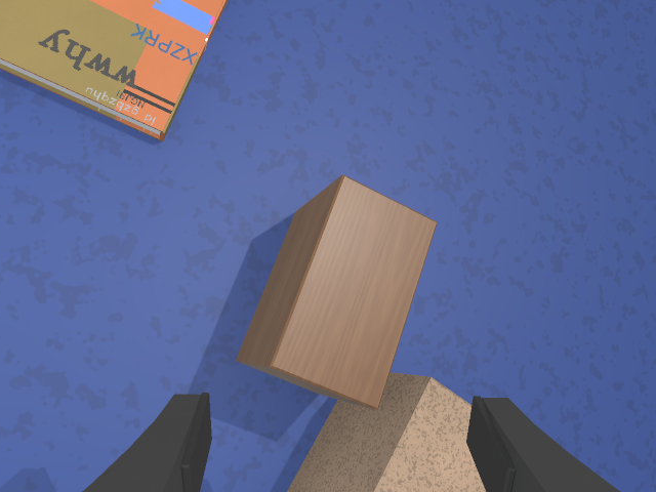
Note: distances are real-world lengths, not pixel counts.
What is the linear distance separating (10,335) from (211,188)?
109 millimetres

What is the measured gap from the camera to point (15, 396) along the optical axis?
8.51 inches

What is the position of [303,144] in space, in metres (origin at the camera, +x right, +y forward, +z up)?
(-0.013, 0.281, 0.054)

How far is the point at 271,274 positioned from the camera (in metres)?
0.260

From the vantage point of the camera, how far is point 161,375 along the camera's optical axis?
0.237 meters

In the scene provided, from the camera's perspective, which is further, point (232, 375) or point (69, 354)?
point (232, 375)

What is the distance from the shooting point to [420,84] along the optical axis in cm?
31.4

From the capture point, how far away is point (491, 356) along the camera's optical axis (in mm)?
299

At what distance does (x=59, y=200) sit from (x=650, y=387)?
0.349 m

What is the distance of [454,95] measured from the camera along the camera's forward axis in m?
0.321

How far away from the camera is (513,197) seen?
32.3cm

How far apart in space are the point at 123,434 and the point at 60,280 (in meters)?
0.073

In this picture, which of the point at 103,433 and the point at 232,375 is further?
the point at 232,375

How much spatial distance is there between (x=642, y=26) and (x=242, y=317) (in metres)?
0.352

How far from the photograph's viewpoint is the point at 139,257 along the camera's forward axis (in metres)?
0.243

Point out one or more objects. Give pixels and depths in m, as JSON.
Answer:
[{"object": "block", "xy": [340, 293], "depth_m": 0.202}]

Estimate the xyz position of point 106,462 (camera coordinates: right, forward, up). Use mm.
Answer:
(-95, 224, -93)
